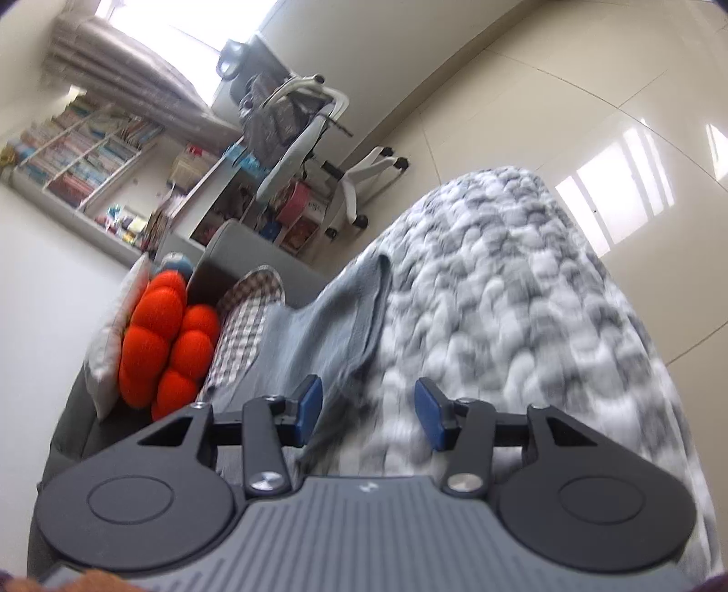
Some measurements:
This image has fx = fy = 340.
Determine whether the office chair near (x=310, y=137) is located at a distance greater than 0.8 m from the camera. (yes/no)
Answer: Yes.
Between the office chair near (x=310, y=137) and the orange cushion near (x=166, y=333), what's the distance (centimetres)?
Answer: approx 93.7 cm
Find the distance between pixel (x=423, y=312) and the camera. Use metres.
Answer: About 0.193 m.
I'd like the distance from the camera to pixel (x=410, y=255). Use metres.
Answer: Approximately 0.236 m.
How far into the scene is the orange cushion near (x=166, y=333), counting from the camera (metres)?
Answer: Around 0.689 m.
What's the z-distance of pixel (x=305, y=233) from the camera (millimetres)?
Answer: I'd estimate 2035 mm.
